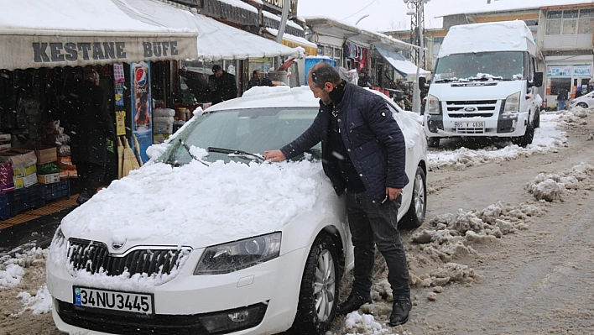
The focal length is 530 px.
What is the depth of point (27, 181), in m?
6.859
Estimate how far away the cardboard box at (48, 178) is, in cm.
722.7
